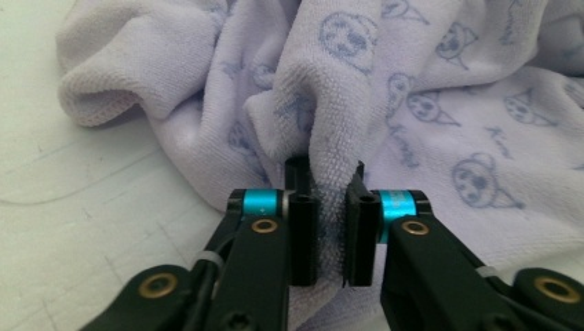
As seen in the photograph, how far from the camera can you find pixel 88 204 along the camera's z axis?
0.369ft

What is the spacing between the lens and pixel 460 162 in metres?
0.13

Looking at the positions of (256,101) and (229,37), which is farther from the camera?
(229,37)

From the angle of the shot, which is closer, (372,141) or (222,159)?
(222,159)

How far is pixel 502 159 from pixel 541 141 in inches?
1.82

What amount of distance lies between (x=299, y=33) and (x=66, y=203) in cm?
10.5

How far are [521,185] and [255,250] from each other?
0.12 meters

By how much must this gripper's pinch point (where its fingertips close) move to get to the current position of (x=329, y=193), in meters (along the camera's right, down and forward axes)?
(0.001, 0.002, -0.026)

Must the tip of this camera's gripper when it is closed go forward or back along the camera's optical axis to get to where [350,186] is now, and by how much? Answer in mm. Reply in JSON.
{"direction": "back", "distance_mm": 27}

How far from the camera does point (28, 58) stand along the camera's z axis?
5.97 inches

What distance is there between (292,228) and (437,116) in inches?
4.53

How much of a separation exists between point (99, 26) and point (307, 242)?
129mm

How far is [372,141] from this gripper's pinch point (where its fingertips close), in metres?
0.03

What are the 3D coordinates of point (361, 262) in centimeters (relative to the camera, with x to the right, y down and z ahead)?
(1.9, 2.6, 8.0)

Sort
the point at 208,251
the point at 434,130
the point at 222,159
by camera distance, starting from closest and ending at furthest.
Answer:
the point at 208,251, the point at 222,159, the point at 434,130

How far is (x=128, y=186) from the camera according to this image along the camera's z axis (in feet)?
0.39

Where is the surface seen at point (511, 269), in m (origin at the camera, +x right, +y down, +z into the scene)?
(0.072, 0.035, 0.097)

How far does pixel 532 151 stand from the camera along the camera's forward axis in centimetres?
15.0

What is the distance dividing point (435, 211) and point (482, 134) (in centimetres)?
7.1

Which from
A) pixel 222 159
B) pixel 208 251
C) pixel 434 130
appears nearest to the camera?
pixel 208 251

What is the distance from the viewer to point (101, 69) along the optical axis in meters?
0.12

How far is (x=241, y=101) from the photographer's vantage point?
12.1 centimetres

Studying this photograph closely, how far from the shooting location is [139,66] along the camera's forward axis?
118mm

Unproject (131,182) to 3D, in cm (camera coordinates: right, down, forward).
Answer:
(-6.4, 0.7, 11.9)

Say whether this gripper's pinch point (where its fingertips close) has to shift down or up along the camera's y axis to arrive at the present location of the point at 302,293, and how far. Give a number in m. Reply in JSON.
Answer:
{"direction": "down", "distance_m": 0.030}

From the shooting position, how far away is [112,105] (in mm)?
126
